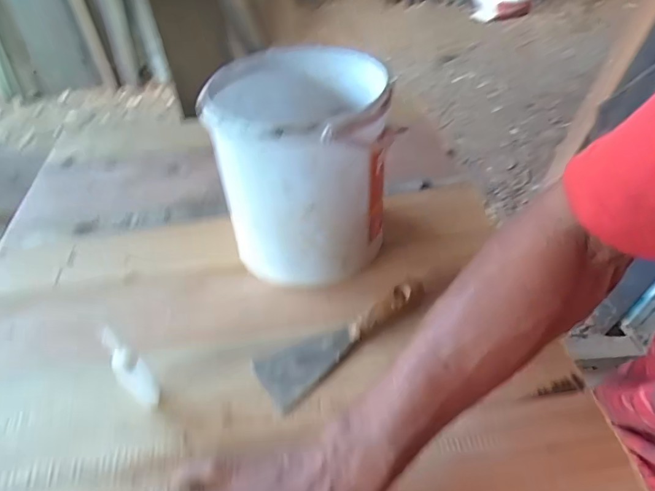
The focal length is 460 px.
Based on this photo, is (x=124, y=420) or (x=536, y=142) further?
(x=536, y=142)

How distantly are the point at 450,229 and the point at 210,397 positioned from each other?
0.334 metres

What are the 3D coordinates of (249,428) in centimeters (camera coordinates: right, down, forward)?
(-6.6, 15.5, 39.1)

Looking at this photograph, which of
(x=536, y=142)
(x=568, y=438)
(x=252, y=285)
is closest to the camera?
(x=568, y=438)

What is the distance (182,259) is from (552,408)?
409 mm

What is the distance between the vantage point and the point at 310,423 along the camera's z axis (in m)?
0.389

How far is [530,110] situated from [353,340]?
2395 millimetres

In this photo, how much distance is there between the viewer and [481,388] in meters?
0.313

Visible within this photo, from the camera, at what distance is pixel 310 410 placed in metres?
0.399

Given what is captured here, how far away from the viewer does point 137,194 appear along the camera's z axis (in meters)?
0.663

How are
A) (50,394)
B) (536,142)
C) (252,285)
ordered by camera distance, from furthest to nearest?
(536,142)
(252,285)
(50,394)

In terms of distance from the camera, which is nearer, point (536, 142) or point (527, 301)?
point (527, 301)

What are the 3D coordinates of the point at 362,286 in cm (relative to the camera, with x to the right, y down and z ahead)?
(3.7, 4.3, 49.0)

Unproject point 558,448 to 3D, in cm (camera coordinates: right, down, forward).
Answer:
(18.4, 16.1, 36.6)

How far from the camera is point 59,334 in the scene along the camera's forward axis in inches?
18.55

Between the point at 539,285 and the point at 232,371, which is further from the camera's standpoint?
the point at 232,371

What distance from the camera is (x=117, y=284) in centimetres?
51.5

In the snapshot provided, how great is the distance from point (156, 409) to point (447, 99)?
102.47 inches

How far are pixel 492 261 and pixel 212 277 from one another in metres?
0.314

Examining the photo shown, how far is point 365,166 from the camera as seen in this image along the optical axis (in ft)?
1.382

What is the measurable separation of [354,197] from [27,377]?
35.4 cm

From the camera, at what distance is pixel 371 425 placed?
1.000 feet

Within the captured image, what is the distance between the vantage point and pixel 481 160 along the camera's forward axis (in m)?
2.083
